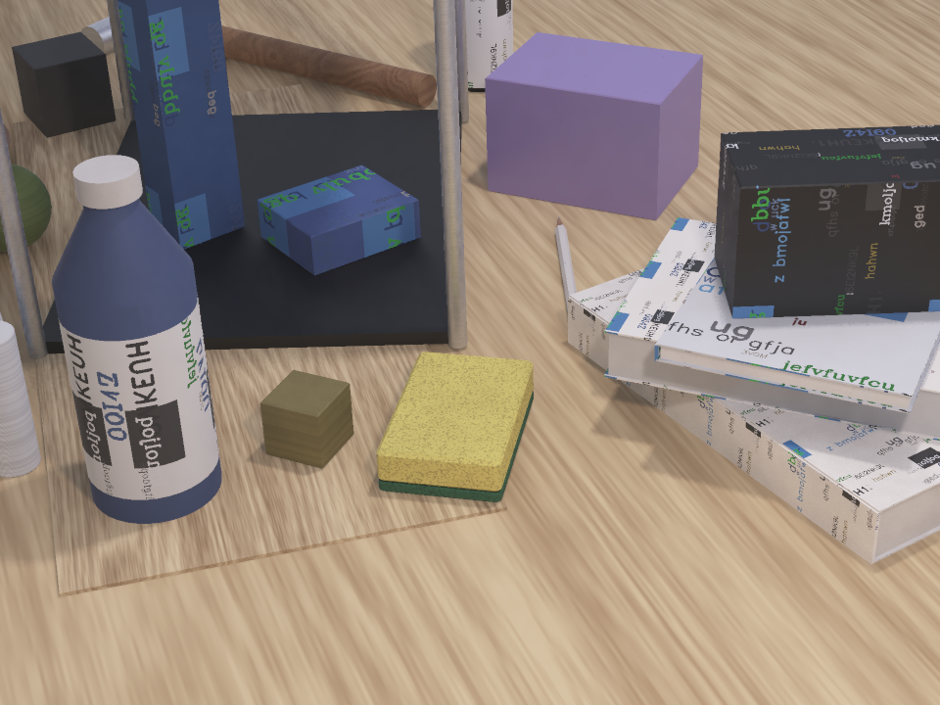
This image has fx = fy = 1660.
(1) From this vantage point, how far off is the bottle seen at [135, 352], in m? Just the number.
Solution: 0.777
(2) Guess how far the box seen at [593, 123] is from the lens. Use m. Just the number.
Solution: 1.076
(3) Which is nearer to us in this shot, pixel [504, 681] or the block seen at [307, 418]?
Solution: pixel [504, 681]
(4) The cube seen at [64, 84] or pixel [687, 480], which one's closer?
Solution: pixel [687, 480]
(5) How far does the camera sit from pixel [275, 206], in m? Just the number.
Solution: 1.044
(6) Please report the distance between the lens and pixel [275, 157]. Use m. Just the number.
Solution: 1.171
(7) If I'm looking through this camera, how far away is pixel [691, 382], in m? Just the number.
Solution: 0.859
